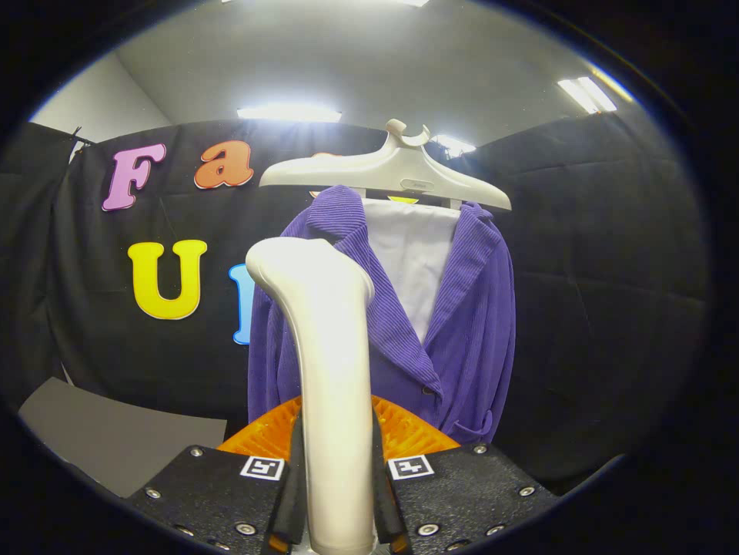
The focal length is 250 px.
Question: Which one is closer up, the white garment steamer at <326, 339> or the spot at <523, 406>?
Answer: the white garment steamer at <326, 339>

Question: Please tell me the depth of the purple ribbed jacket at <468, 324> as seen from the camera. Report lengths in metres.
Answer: 0.315 m

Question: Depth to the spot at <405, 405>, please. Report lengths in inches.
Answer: 11.4 in

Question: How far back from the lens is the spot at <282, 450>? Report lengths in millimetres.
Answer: 69 mm

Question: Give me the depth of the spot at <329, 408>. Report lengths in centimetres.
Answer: 9.3 cm

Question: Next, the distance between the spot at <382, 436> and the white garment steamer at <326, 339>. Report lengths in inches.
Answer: 2.2 in

